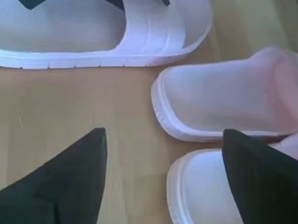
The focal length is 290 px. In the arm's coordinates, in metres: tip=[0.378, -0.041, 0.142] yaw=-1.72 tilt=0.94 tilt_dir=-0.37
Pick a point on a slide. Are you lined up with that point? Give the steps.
Slide: pixel (88, 27)
Where the gripper would land if it went straight down: (90, 218)
Offset right in the picture ≈ -0.021 m
Offset up in the picture ≈ 0.189 m
Picture right, in the arm's axes = (cos(yaw), sin(yaw)) = (cos(-1.72), sin(-1.72)) = (-0.149, -0.989)
Picture up, in the arm's axes = (-sin(yaw), cos(yaw)) = (0.989, -0.149)
Move = offset right × picture right + offset up × picture up = -0.021 × (-0.149, -0.989) + 0.189 × (0.989, -0.149) = (0.190, -0.007) m
New position = tip + move = (0.378, -0.041) + (0.190, -0.007) = (0.568, -0.048) m
Length of the move = √(0.190² + (-0.007)²) = 0.190 m
Lined up (within 0.02 m)? 0.190 ≥ 0.02, so no
